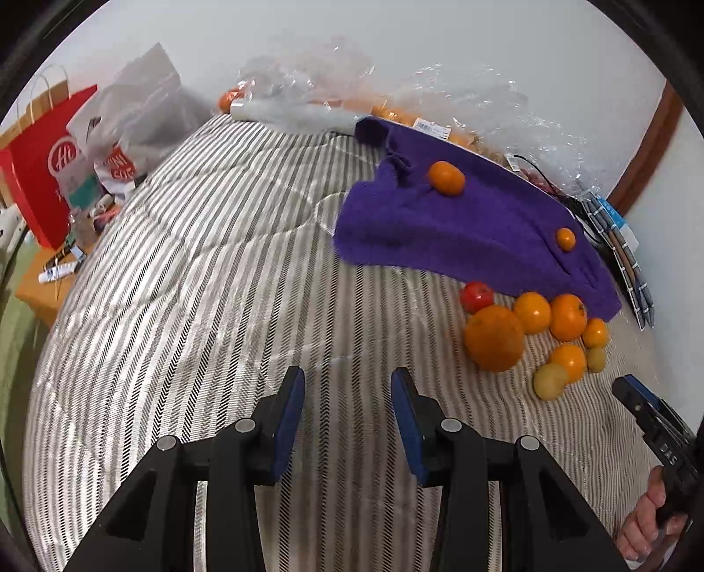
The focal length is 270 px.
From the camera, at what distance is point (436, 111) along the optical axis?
344 mm

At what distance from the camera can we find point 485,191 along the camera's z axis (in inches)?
11.75

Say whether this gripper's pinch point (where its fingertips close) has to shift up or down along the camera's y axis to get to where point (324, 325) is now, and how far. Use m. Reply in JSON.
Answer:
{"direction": "up", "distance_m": 0.023}

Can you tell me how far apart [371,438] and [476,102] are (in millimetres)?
530

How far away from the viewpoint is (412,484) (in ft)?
0.350

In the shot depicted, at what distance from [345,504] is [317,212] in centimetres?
19.4

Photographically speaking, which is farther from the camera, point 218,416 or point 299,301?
point 299,301

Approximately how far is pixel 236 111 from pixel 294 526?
417 mm

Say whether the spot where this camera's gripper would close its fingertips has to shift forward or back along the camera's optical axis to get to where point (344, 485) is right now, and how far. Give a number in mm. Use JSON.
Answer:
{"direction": "back", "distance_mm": 29}

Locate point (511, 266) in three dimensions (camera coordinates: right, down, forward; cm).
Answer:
(12.6, -3.0, 17.9)

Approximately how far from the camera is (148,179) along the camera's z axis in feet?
0.624

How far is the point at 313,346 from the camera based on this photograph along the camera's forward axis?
13.9 cm

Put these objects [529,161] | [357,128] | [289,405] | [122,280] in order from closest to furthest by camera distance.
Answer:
[289,405], [122,280], [357,128], [529,161]

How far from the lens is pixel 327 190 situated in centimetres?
22.1

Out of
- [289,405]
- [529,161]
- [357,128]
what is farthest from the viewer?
[529,161]

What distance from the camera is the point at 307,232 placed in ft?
0.613

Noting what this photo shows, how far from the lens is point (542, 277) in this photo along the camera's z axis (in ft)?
0.598

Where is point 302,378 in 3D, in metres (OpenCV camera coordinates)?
(-0.019, 0.031, 0.112)

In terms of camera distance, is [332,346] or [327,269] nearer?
[332,346]

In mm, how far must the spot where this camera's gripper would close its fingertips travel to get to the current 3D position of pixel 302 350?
26

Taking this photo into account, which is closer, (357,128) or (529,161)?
(357,128)

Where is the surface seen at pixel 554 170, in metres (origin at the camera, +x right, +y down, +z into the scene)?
(0.393, -0.255, 0.354)

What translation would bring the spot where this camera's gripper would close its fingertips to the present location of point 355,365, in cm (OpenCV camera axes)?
(0.4, -0.3, 0.8)

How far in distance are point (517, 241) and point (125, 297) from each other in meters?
0.351

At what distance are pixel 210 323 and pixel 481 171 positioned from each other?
361 millimetres

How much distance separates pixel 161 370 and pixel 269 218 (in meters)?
0.130

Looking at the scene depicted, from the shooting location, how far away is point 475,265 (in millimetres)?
182
